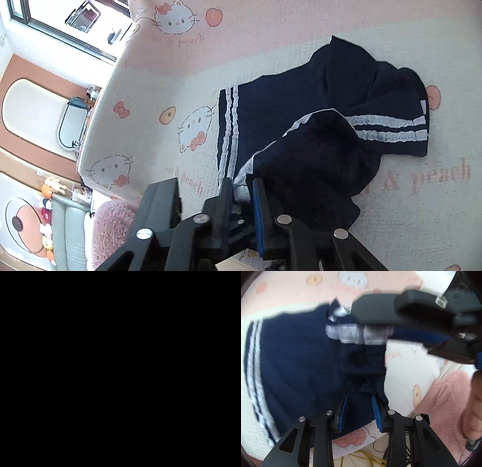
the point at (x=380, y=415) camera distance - 7.5 cm.
